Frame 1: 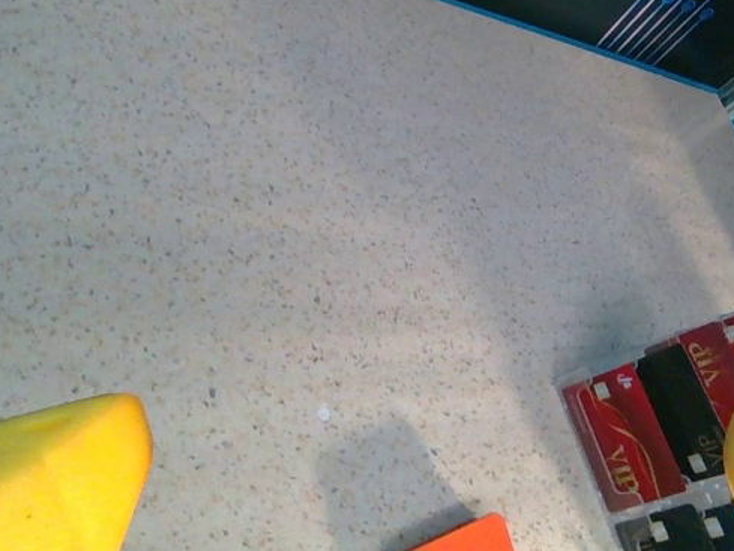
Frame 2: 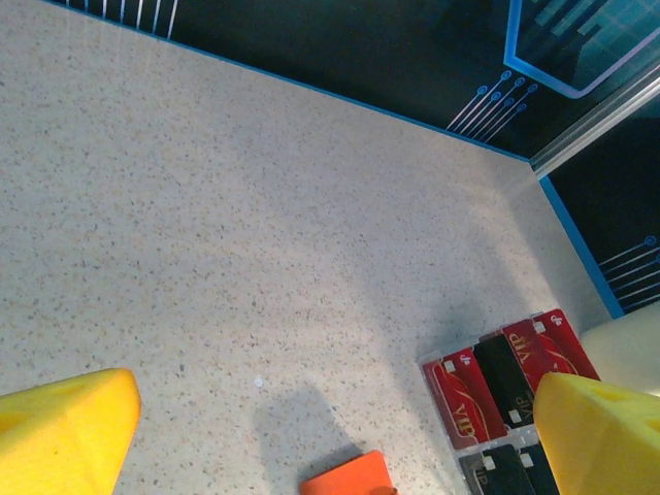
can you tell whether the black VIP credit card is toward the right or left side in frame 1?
Right
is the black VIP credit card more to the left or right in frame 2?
Right
